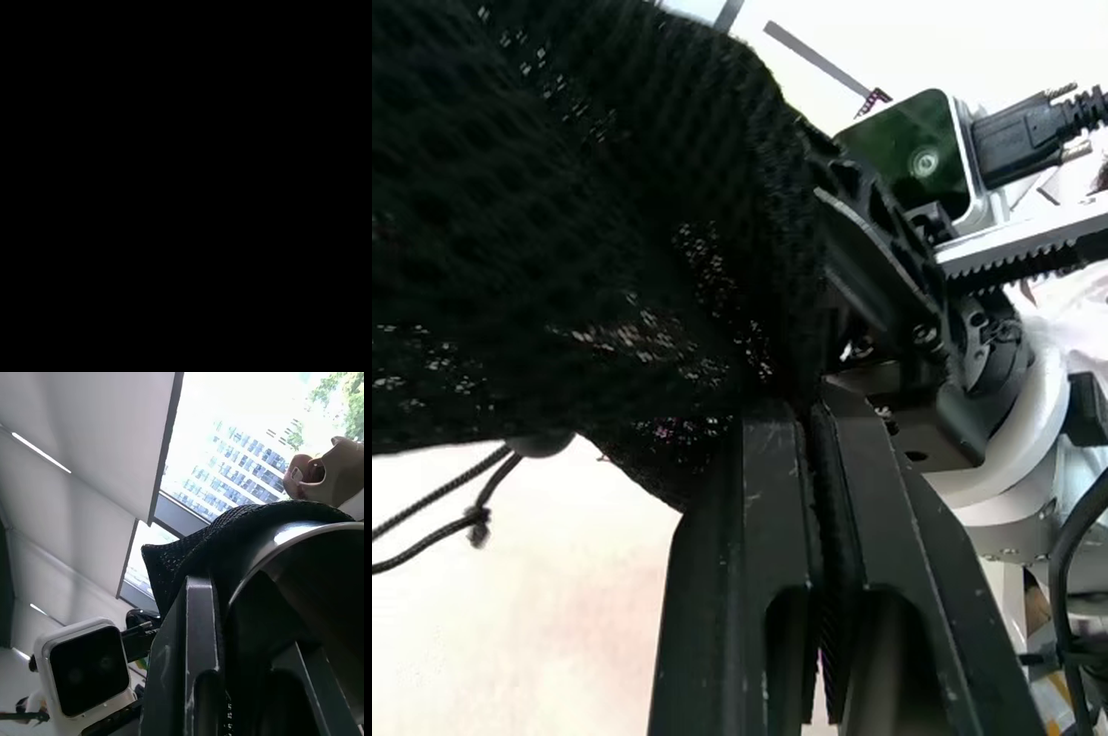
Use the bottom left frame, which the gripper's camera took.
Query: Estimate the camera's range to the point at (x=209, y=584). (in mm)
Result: 76 millimetres
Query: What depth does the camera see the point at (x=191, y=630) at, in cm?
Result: 6.2 centimetres
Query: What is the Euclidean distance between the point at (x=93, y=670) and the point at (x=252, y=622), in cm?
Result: 13.8 centimetres
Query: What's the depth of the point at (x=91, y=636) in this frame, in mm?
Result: 176 millimetres
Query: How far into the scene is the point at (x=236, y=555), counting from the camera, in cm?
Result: 8.6 centimetres
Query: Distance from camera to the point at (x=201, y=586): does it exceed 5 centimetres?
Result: Yes
